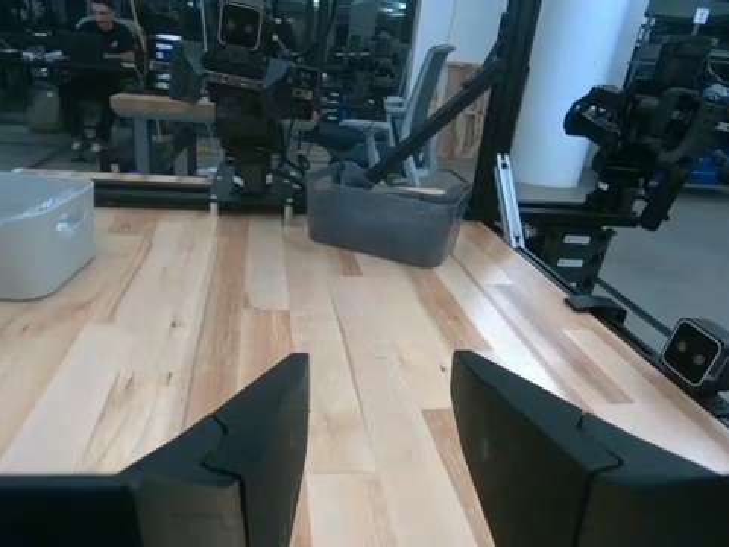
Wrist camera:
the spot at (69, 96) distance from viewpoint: 3.73 m
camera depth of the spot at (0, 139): 3.97 m
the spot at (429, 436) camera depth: 0.33 m
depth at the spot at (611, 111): 0.83 m
